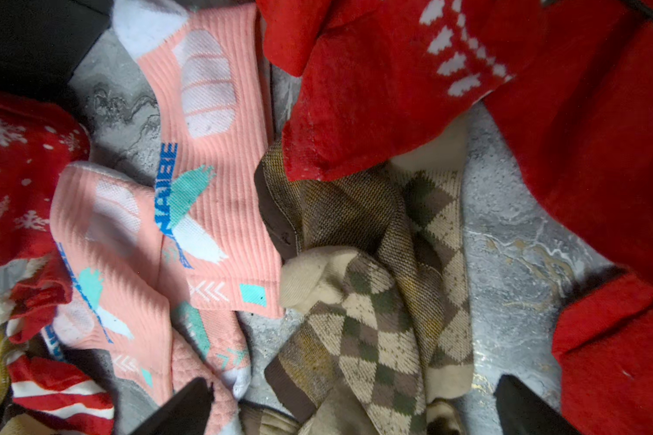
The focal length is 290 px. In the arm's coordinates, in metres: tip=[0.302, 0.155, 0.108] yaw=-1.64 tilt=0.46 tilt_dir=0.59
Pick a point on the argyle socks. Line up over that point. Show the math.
Argyle socks: at (359, 334)
Spot straight below the gripper: (393, 322)
Error right in the image ≈ -0.022 m
Error up in the image ≈ -0.016 m
Image right, in the arm's axes = (cos(yaw), sin(yaw)) = (cos(-1.64), sin(-1.64)) = (-0.069, -0.998)
Image up, in the arm's axes = (-sin(yaw), cos(yaw)) = (0.998, -0.069)
Move = error right · image right + error up · image up = -0.022 · (-0.069, -0.998) + (-0.016) · (0.998, -0.069) = (-0.014, 0.023) m
Target = tip + move = (0.302, 0.155) + (-0.014, 0.023) = (0.288, 0.178) m
Distance to move = √((-0.014)² + 0.023²) = 0.027 m
Lined up before moving (within 0.02 m)? 0.027 ≥ 0.02, so no
